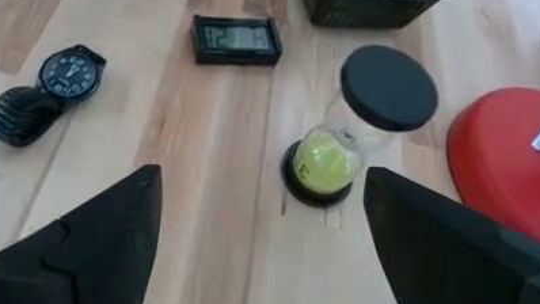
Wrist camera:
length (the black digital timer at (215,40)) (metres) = 0.06
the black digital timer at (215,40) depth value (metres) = 0.32
